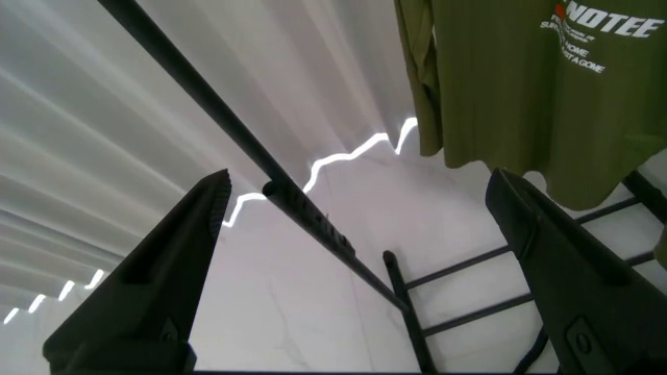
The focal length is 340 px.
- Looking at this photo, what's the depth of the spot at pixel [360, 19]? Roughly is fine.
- About 1.0 meters
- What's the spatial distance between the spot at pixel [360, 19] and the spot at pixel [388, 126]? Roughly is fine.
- About 0.4 meters
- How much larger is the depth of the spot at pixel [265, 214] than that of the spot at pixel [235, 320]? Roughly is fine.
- About 0.2 meters
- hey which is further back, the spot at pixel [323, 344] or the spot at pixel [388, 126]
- The spot at pixel [388, 126]
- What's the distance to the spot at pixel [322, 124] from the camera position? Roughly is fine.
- About 1.3 meters
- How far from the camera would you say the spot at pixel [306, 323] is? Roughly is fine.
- About 1.1 meters
